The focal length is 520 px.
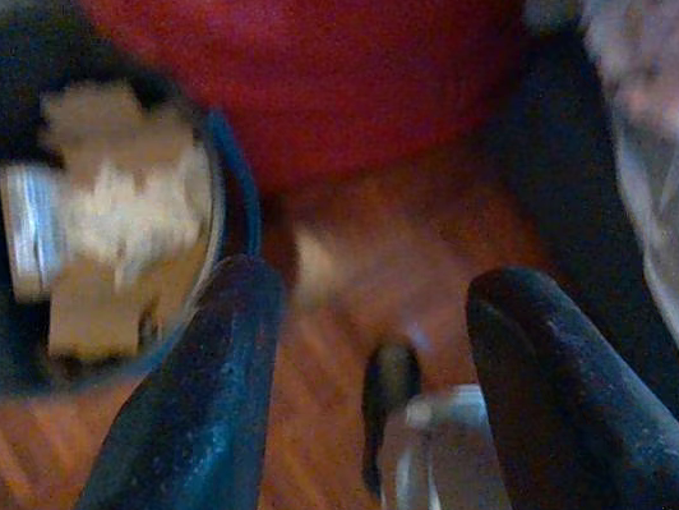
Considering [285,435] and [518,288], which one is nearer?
[518,288]

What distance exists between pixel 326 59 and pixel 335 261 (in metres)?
0.300

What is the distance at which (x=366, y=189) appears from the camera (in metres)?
0.669

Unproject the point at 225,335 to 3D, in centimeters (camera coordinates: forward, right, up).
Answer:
(7.0, -1.6, -1.1)

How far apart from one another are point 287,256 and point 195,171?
0.221 meters

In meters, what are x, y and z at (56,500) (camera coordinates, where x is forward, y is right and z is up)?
(0.621, -0.347, -0.301)

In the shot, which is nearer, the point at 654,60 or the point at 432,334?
the point at 654,60

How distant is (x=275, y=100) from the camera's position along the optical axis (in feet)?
1.429

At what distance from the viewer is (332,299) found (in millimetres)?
654

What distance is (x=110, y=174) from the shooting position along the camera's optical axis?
0.494 m

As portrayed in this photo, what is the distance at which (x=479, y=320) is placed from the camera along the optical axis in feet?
0.324

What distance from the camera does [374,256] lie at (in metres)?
0.662

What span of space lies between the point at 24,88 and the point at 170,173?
0.460 ft

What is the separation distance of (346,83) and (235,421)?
1.391 ft

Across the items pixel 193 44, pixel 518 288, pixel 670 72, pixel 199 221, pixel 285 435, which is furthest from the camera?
pixel 285 435

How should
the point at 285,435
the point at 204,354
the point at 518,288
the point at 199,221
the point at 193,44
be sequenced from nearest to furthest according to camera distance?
the point at 204,354 < the point at 518,288 < the point at 193,44 < the point at 199,221 < the point at 285,435

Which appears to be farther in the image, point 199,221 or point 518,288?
point 199,221

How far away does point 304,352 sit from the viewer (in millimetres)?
645

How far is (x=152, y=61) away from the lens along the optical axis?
35.5 cm

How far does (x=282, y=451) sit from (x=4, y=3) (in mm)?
531

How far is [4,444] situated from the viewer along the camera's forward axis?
62.7cm

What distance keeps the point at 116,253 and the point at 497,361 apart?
473 mm

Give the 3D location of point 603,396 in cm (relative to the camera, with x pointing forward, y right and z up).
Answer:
(6.3, 3.2, -1.7)
